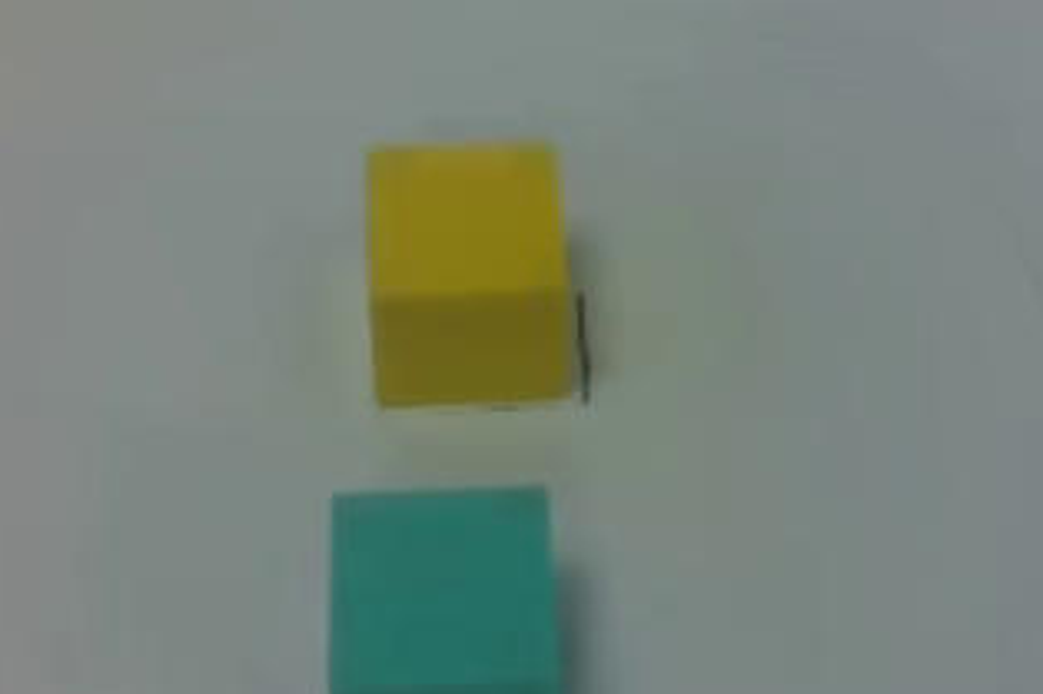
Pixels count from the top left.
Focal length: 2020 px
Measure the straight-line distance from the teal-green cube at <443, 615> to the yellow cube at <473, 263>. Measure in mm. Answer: 81 mm.
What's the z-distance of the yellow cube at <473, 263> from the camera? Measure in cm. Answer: 40.6 cm.
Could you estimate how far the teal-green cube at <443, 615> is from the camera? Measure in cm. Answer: 35.8 cm.
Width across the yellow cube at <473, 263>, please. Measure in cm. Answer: 3.9 cm.
